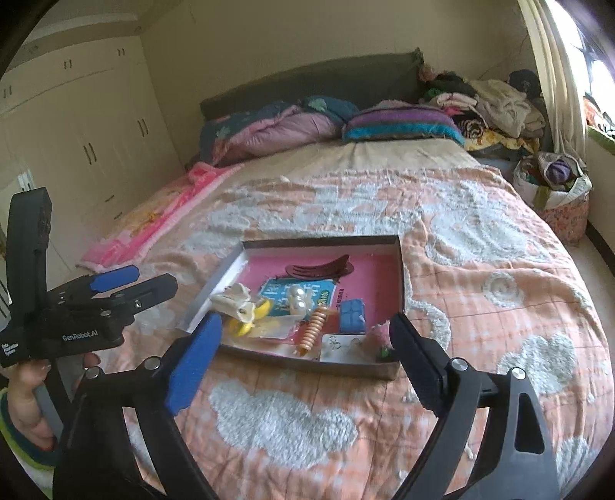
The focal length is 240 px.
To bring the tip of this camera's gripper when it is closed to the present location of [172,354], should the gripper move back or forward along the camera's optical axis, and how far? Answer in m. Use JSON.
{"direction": "back", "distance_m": 0.051}

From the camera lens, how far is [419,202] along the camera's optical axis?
19.77 inches

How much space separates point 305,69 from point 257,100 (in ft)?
1.757

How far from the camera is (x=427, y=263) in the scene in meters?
0.337

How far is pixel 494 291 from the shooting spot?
10.06 inches

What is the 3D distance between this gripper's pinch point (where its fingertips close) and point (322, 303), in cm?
20.4

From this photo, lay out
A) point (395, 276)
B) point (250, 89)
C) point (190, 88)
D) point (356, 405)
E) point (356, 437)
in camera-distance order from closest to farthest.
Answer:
point (356, 437) < point (356, 405) < point (395, 276) < point (250, 89) < point (190, 88)

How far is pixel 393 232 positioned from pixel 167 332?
45.6cm

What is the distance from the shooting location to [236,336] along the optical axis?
287 mm

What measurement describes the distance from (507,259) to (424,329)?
0.212m

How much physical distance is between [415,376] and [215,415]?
258mm

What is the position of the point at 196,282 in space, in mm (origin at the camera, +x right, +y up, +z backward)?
(-222, -61, -443)

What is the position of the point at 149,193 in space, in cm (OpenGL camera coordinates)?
(-179.5, 68.0, -221.8)

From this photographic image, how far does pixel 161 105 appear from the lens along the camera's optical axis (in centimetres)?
212.6

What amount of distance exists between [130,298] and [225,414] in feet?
0.652

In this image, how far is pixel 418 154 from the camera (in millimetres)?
798

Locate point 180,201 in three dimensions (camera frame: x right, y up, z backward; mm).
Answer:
(-554, 227, -927)

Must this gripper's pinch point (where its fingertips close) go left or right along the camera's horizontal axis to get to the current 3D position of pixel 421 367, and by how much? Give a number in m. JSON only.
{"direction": "right", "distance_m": 0.046}

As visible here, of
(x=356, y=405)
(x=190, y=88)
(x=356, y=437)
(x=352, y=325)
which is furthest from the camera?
(x=190, y=88)

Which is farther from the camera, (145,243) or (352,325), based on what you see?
(145,243)

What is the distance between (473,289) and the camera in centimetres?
27.1

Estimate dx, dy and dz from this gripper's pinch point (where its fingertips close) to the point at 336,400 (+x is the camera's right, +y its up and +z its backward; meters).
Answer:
(0.033, -0.125, -0.092)

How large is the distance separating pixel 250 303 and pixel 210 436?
0.187 m

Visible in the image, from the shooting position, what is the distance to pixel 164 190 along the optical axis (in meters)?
1.382

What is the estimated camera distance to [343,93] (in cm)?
163.3

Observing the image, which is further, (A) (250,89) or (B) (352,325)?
(A) (250,89)
